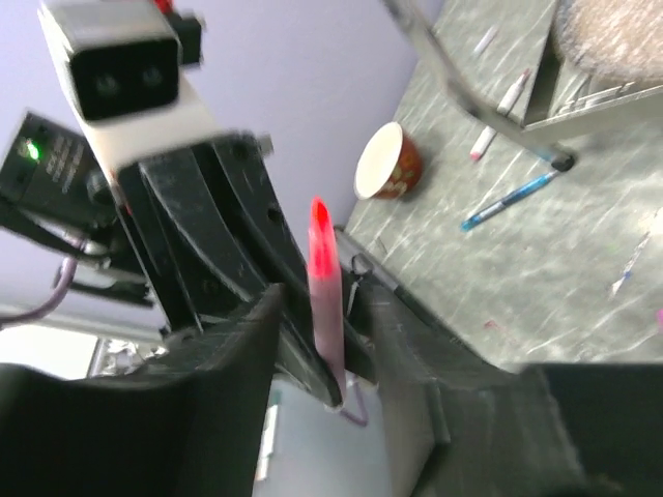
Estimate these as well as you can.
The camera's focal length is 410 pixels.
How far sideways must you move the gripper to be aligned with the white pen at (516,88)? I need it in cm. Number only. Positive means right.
+20.9
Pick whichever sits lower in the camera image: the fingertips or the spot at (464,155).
the fingertips
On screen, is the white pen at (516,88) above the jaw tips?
yes
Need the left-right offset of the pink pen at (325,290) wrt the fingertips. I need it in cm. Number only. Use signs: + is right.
+0.1
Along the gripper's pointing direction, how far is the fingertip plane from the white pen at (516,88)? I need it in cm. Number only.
36.3
